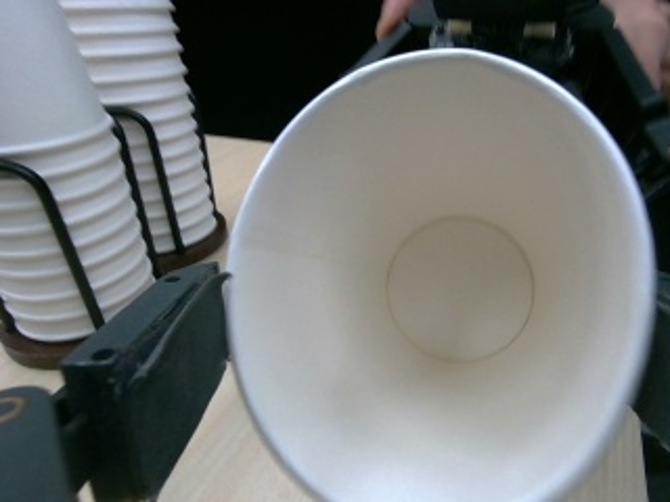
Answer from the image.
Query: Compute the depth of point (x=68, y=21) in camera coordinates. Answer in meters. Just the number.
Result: 0.265
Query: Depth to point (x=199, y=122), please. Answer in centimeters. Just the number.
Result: 35.9
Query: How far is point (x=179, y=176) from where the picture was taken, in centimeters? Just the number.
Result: 34.4
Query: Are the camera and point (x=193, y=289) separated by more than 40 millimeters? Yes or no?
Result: Yes.
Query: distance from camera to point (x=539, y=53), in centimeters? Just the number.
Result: 16.0
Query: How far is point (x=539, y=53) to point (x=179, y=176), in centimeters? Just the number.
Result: 26.4
